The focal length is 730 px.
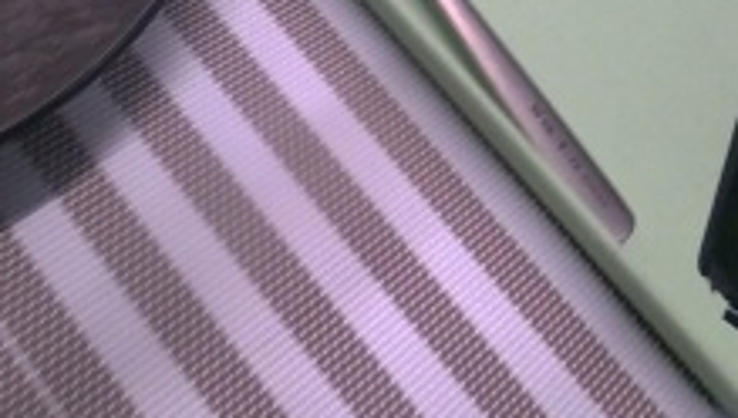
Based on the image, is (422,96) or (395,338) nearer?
(395,338)

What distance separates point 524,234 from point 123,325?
0.09 metres

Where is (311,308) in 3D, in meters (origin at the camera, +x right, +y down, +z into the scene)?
(-0.012, 0.021, 0.154)

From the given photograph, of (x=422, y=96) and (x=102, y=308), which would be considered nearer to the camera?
(x=102, y=308)

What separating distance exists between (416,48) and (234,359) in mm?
87

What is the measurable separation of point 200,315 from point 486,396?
63mm

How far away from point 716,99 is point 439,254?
0.10m

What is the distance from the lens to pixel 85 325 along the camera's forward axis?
0.14 m

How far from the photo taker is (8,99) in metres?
0.13

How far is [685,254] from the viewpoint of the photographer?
0.19 meters

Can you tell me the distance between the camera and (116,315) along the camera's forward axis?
14.1cm

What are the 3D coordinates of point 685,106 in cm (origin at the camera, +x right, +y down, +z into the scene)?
(8.4, -2.7, 20.4)

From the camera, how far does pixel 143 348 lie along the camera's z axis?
140mm

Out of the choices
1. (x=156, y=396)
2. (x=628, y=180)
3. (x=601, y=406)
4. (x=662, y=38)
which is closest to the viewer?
(x=156, y=396)

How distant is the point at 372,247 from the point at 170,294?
0.04m

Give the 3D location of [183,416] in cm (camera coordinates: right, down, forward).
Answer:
(-3.6, 4.0, 13.8)

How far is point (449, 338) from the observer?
161 mm

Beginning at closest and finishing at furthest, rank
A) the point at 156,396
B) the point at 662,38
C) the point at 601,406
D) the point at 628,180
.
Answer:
the point at 156,396
the point at 601,406
the point at 628,180
the point at 662,38

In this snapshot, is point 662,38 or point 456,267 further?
point 662,38

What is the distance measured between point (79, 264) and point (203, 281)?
0.03 m

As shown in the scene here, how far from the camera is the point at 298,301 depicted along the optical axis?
0.15 m

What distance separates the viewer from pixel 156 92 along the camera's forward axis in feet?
0.53

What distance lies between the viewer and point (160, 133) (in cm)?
15.7
